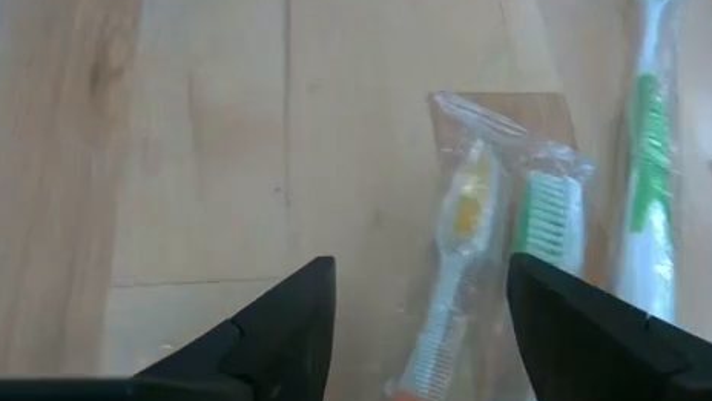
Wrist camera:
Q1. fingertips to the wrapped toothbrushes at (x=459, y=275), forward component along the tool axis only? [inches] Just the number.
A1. 0.8

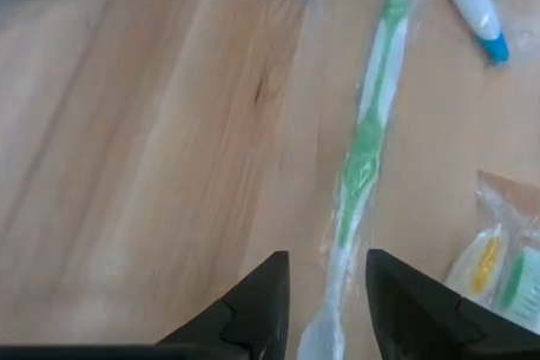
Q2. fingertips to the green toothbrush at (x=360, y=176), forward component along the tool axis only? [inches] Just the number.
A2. 1.8

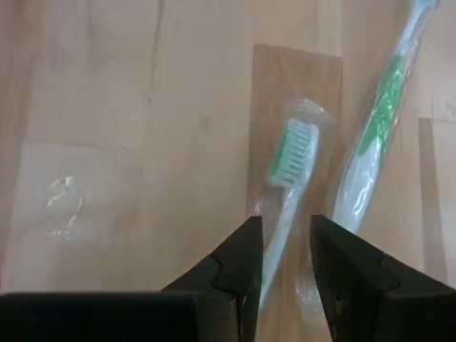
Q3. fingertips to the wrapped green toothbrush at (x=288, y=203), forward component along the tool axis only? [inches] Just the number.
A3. 1.1

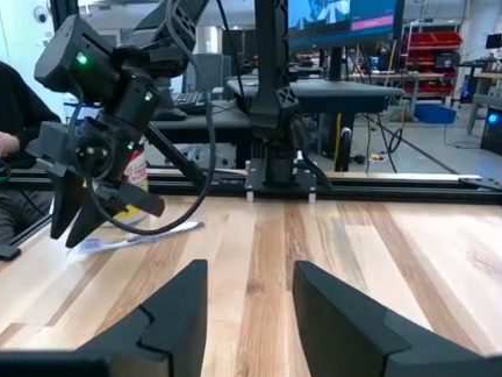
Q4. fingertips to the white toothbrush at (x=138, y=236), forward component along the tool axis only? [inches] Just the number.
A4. 15.3

